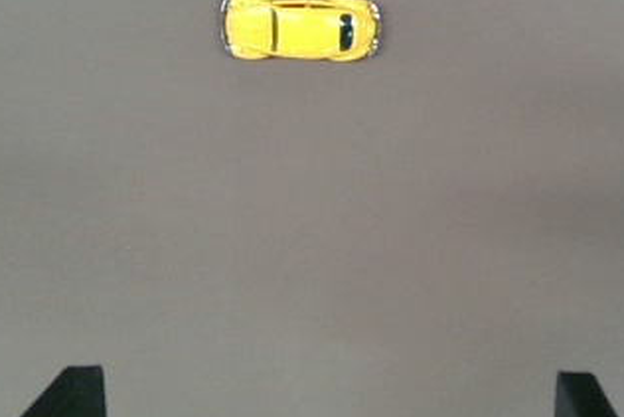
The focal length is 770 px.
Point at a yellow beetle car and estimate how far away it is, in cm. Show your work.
Position in the image: (297, 26)
Opposite edges: (219, 24), (379, 28)
Span in pixels = sqrt((379 - 219)^2 + (28 - 24)^2) = 160 px
Real span: about 11.2 cm
Distance = focal length * real span / span in pixels = 770 * 11.2 / 160 = 53.9 cm
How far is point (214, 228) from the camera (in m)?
0.602
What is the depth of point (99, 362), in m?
0.632
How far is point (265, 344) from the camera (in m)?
0.629
